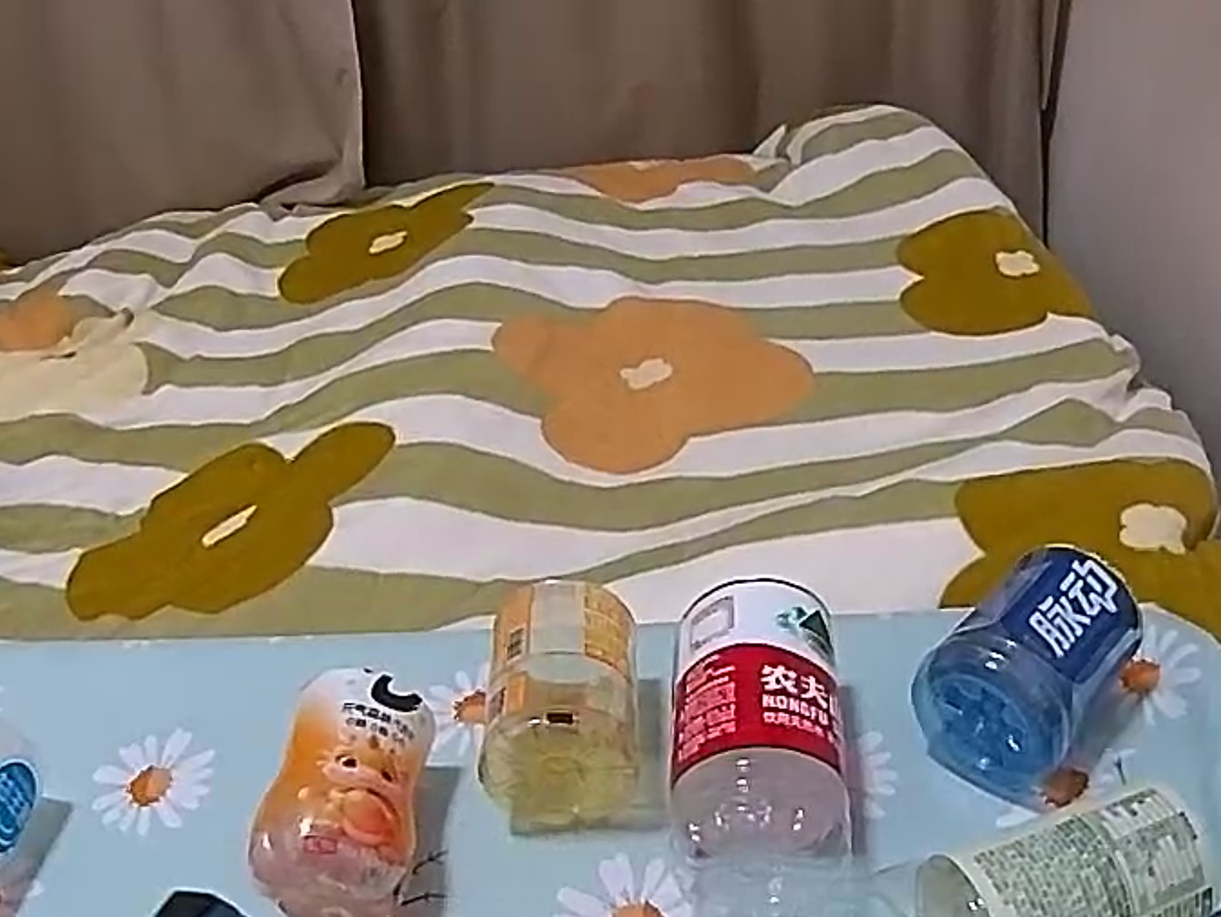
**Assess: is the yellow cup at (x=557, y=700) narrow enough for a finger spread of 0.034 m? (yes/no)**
no

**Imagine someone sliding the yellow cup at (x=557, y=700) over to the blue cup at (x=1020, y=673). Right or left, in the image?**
right

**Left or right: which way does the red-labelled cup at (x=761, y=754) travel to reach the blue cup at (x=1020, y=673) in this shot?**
right

